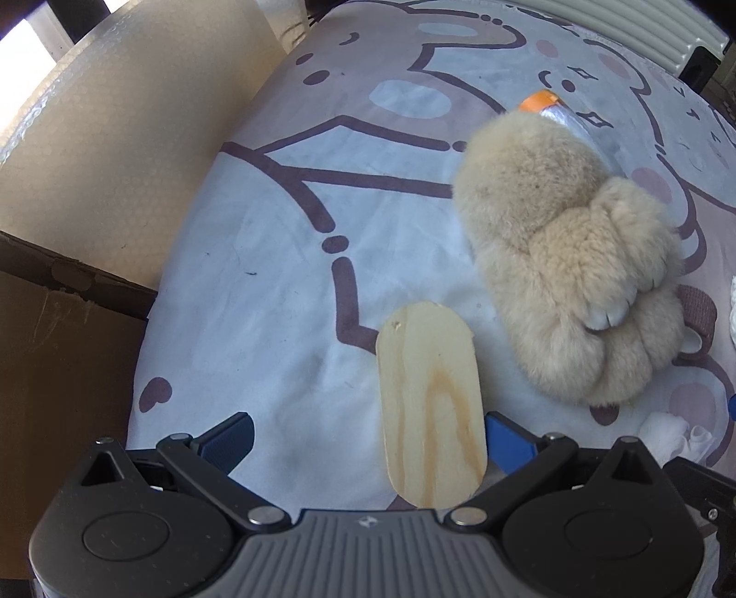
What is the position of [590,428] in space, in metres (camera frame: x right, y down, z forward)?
(0.120, 0.049, 0.153)

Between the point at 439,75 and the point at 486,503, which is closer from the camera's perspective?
the point at 486,503

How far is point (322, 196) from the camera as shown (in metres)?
0.203

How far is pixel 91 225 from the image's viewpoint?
174 mm

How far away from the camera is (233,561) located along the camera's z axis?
0.048 metres

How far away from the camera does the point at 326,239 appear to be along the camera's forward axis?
19.4cm

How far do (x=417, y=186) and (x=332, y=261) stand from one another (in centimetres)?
7.2

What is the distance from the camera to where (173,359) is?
0.189 metres

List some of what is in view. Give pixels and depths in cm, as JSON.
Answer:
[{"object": "cloth", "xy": [258, 295], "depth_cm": 19.0}, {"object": "wooden oval block", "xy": [432, 405], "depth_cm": 13.5}]

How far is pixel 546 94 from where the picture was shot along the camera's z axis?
165 millimetres

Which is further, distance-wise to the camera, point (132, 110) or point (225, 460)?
point (132, 110)

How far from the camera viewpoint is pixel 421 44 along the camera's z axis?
0.245 m

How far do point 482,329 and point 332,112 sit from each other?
19.8cm

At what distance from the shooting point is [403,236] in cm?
18.9

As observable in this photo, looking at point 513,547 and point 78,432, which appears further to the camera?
point 78,432

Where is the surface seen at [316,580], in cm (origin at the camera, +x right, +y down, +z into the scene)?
(-0.8, 3.9, 4.5)

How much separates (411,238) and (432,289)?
0.033 m

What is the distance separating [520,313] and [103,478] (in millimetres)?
163
